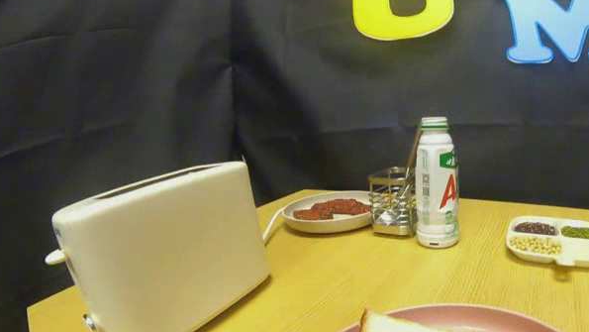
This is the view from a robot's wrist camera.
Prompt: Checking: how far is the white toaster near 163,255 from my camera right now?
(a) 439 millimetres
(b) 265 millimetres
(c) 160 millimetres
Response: (b)

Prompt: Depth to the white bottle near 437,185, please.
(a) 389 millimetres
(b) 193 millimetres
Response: (a)

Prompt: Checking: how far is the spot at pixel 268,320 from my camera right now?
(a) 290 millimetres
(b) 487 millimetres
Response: (a)

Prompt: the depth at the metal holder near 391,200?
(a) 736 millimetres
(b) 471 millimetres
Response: (b)

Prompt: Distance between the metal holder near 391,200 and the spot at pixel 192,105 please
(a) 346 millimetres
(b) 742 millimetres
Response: (b)

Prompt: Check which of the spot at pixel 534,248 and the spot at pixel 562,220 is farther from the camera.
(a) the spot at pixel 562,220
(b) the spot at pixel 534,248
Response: (a)

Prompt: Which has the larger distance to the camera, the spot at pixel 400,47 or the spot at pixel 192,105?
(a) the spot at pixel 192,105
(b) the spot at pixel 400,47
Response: (a)

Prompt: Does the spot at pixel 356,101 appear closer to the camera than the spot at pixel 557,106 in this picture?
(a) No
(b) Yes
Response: (a)

